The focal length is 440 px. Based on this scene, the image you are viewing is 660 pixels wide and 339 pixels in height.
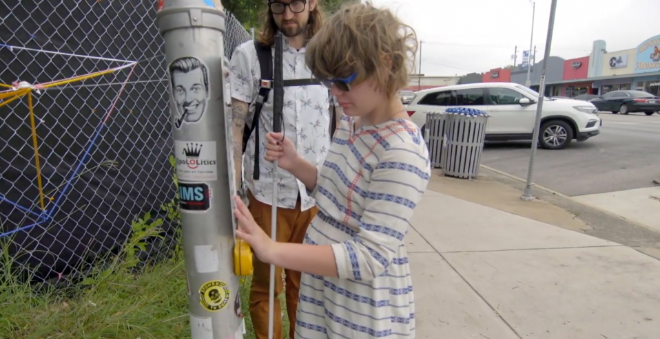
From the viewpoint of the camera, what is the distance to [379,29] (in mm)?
1177

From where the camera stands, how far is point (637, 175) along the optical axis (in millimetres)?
8168

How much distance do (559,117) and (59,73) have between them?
10.9 meters

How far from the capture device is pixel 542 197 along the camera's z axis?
6.55m

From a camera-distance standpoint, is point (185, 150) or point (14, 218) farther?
point (14, 218)

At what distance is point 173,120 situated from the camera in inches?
46.4

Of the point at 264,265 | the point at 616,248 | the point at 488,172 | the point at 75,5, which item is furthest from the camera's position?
the point at 488,172

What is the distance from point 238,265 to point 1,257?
5.81ft

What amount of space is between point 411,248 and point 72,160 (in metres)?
3.03

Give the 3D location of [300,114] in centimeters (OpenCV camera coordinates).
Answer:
(-15, -27, 213)

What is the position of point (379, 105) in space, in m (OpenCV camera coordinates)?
(0.14, -0.19, 1.30)

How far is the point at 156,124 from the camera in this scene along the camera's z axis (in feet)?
10.4

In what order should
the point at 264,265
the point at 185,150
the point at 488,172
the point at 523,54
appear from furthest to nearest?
the point at 523,54 → the point at 488,172 → the point at 264,265 → the point at 185,150

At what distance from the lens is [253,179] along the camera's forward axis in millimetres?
2176

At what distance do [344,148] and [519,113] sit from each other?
1025cm

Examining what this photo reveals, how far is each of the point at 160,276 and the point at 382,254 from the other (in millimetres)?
2083

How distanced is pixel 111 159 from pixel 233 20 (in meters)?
1.90

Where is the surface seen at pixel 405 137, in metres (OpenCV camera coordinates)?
(0.21, -0.09, 1.24)

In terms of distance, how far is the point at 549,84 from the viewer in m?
51.6

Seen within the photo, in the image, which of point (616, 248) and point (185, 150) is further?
point (616, 248)

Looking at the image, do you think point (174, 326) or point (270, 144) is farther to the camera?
point (174, 326)

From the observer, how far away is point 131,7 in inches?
114

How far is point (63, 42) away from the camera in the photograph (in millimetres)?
2498
